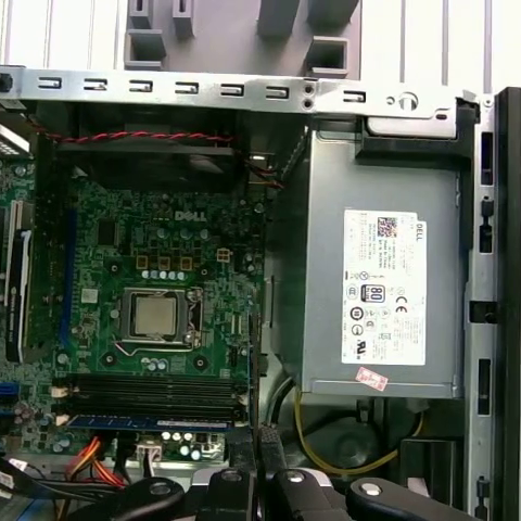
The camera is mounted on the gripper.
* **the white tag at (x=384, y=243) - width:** 0.042 m
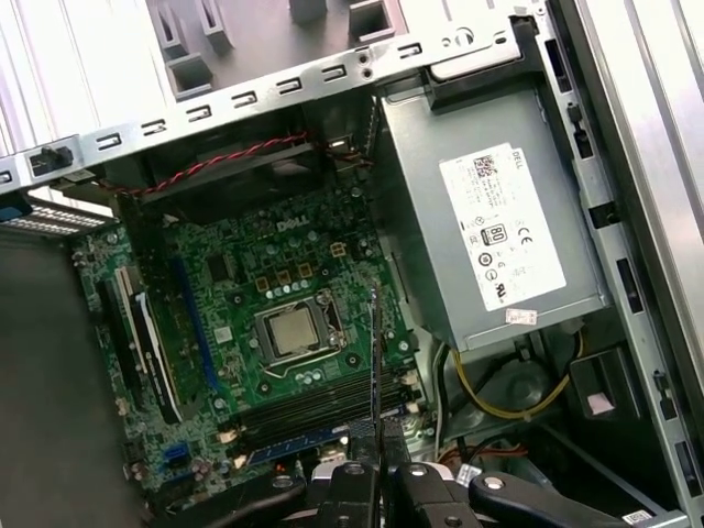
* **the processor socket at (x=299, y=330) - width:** 0.068 m
